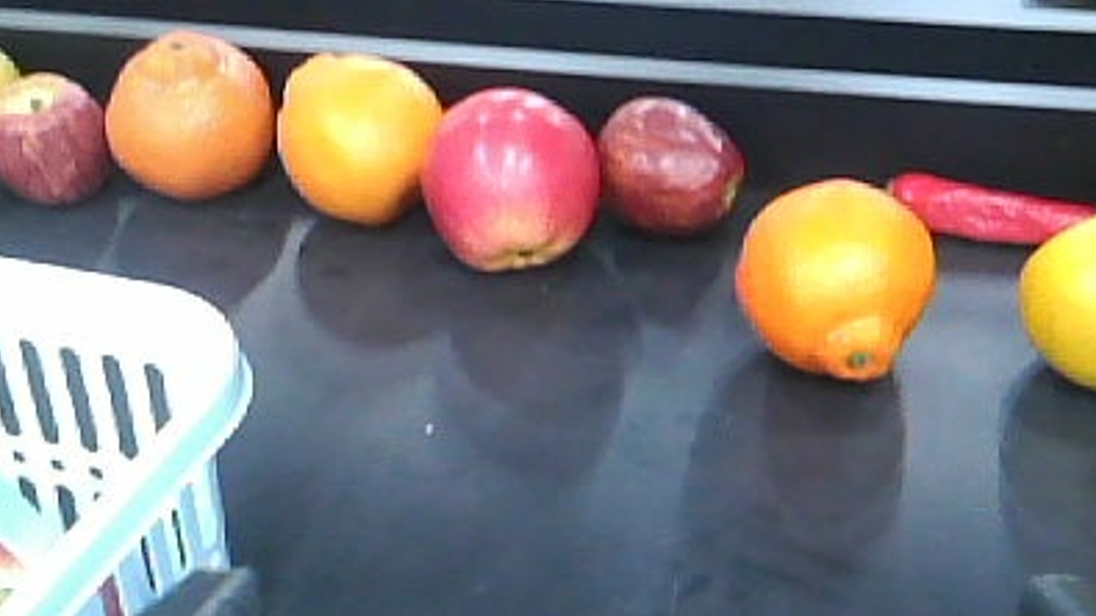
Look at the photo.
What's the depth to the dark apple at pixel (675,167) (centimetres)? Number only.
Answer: 72.7
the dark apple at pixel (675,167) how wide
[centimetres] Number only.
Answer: 8.1
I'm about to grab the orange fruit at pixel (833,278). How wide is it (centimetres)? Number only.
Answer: 8.8
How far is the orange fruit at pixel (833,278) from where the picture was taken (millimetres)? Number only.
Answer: 617
